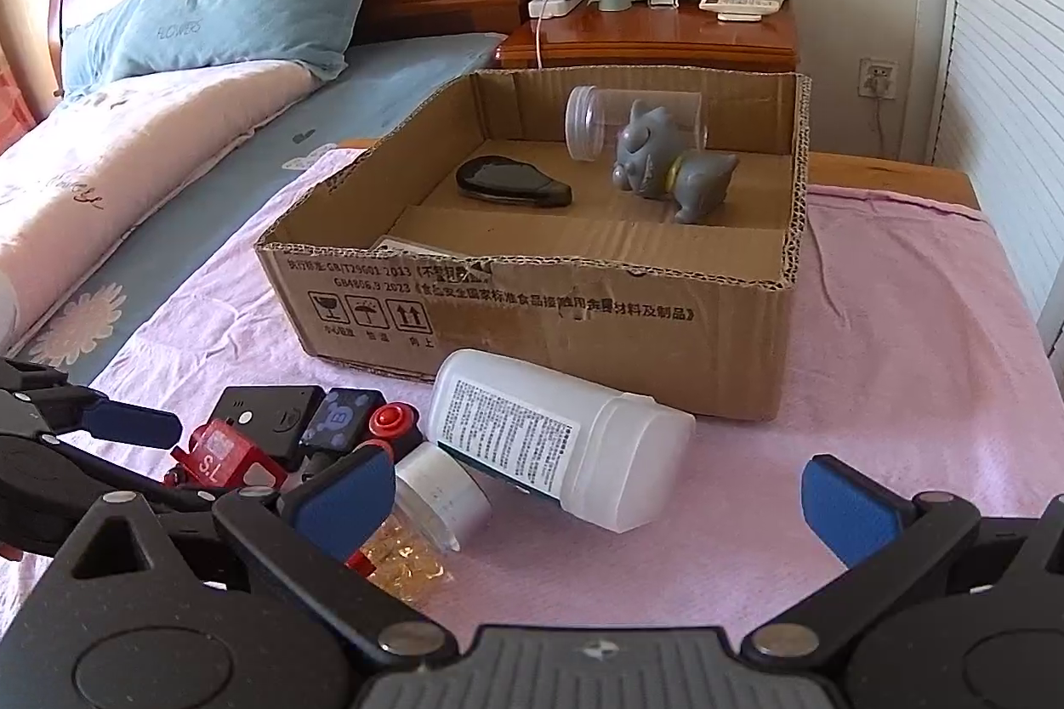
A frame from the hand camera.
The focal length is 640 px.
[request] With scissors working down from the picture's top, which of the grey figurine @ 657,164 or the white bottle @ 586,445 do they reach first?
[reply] the grey figurine
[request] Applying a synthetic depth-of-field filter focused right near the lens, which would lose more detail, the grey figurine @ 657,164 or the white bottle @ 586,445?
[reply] the grey figurine
